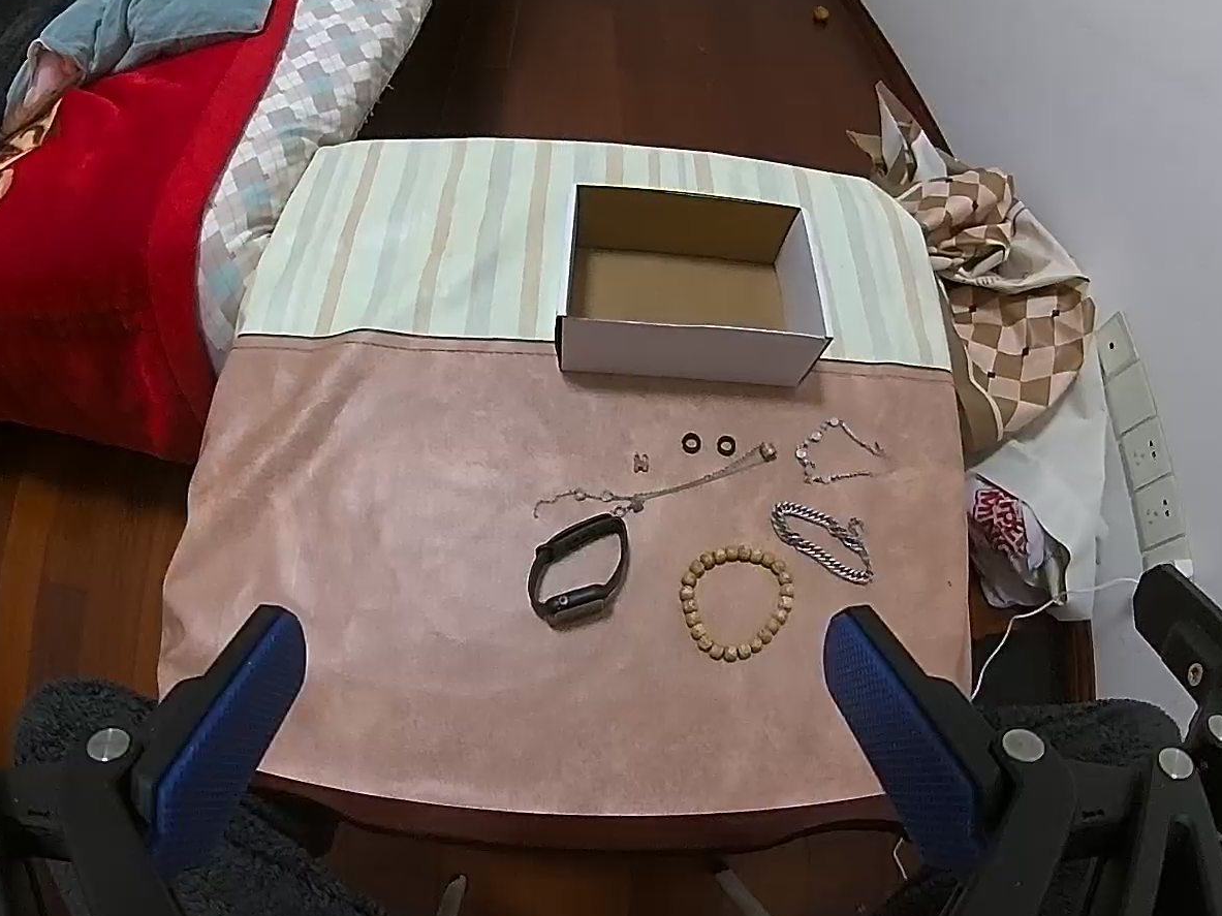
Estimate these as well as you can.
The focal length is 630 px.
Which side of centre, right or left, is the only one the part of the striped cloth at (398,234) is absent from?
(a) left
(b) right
(b)
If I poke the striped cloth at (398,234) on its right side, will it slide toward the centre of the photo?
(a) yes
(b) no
(b)
